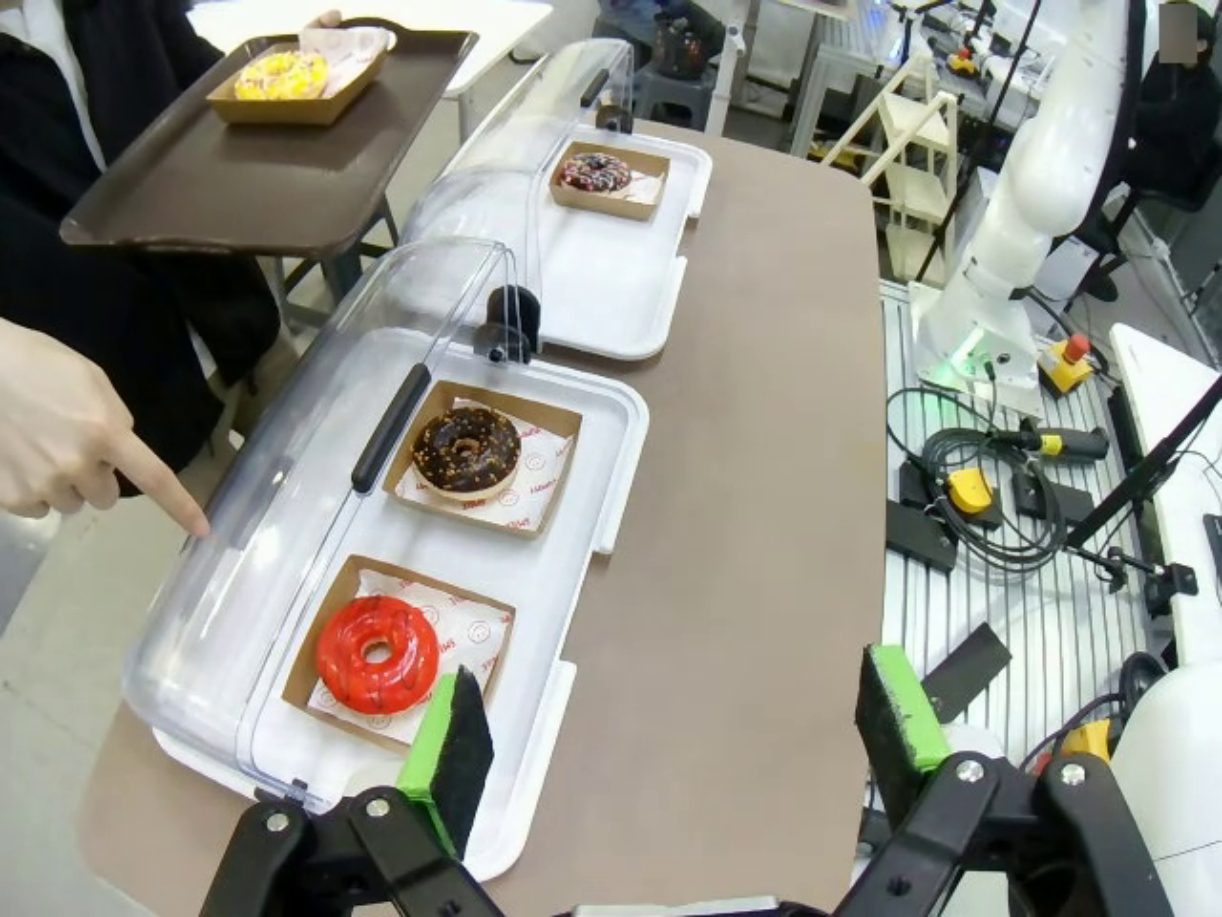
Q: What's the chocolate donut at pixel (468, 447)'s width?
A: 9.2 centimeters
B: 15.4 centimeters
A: A
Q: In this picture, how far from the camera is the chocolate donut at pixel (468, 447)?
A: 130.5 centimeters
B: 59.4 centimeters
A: B
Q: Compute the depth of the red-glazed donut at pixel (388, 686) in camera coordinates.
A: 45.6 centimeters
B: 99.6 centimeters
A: A
